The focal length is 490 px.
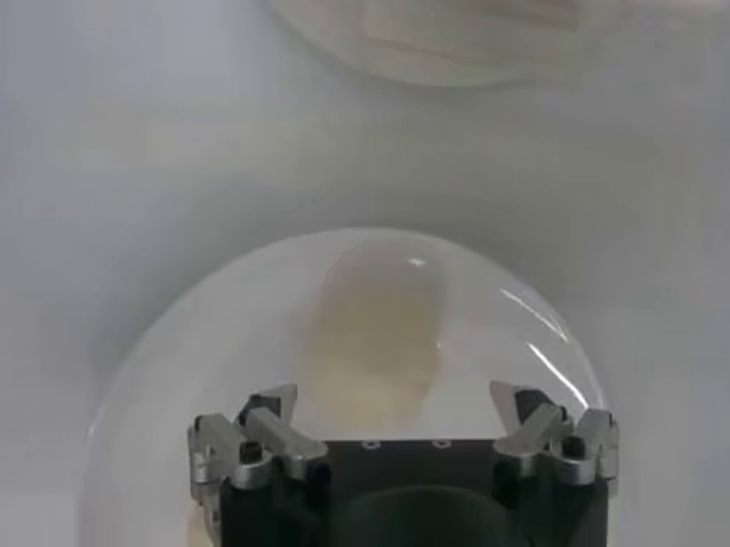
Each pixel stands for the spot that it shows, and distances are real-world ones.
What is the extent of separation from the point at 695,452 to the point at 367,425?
232 mm

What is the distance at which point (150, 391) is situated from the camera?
0.902ft

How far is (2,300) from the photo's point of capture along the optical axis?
0.905ft

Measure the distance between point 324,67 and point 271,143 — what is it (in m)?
0.056

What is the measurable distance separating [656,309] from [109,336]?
0.348m

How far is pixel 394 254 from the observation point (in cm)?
28.0

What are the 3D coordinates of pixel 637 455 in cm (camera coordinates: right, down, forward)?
(18.6, 12.4, 32.6)

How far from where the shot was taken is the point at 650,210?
0.324 m

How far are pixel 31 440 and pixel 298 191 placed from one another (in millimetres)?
209

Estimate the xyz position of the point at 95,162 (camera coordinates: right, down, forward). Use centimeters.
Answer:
(-15.4, -6.3, 28.2)

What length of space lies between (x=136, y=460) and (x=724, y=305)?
39.2 centimetres

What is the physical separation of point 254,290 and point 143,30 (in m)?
0.164

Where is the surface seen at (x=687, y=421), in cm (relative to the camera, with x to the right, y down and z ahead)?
(22.3, 10.2, 33.0)

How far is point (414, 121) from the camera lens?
304mm

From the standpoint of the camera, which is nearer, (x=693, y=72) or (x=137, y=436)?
(x=137, y=436)

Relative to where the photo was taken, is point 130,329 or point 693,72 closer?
point 130,329

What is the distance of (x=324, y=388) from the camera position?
29.3 centimetres

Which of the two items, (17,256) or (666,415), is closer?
(17,256)

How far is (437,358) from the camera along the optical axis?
0.982 feet

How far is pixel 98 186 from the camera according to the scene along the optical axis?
0.925ft

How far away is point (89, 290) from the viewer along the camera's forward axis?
11.08 inches
